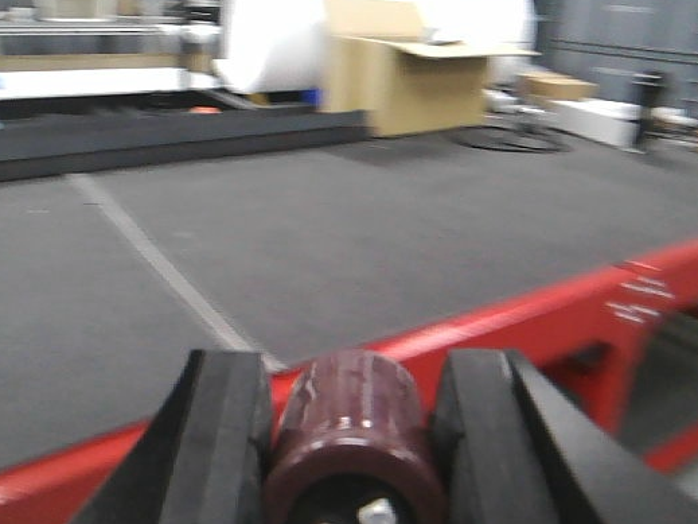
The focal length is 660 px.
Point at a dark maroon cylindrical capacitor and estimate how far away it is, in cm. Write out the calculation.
Pixel: (350, 457)
Endpoints: (273, 455), (431, 455)
Span in pixels = 431 - 273 = 158 px
Physical span ~ 2.2 cm
Depth = focal length * physical span / span in pixels = 660 * 2.2 / 158 = 9.2 cm
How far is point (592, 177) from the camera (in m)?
1.52
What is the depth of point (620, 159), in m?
1.71
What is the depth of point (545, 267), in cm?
102.3
